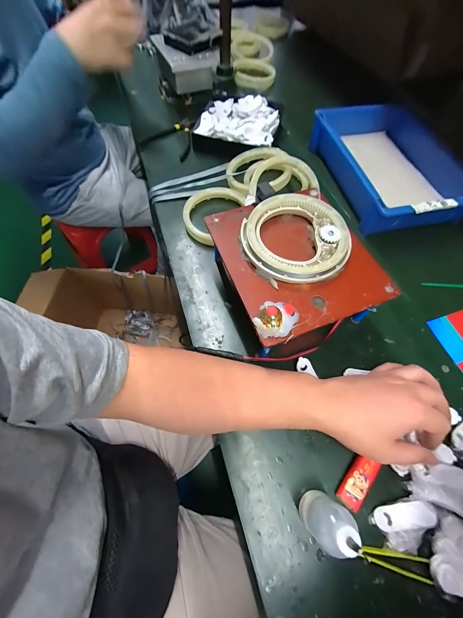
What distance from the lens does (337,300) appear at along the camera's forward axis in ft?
0.939

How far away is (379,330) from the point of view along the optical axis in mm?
365

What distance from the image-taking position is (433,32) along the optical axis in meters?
0.626

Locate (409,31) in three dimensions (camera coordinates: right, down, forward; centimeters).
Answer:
(44.5, -69.1, 61.5)

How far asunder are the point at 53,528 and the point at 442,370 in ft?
1.684

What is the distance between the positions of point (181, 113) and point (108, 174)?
0.285m

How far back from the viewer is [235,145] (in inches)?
19.64

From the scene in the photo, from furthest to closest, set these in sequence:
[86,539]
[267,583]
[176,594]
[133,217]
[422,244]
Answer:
[133,217]
[422,244]
[176,594]
[86,539]
[267,583]

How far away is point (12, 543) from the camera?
0.215 m

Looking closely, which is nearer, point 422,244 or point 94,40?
point 94,40

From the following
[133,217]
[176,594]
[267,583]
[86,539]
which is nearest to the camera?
[267,583]

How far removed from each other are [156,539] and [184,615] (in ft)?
0.402

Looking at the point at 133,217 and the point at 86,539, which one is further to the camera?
the point at 133,217

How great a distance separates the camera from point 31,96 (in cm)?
42.4

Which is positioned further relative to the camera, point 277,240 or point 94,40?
point 94,40

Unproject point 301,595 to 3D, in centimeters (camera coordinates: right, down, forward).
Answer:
(6.9, 28.0, 24.1)

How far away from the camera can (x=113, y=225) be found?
80.2cm

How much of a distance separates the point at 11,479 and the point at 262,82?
94.8 cm

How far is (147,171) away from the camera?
0.601m

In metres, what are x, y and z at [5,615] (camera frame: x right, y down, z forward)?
(-0.184, 0.250, 0.201)

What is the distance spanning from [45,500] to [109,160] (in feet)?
2.707

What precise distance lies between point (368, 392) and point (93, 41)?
2.096 feet

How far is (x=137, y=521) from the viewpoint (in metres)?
0.328
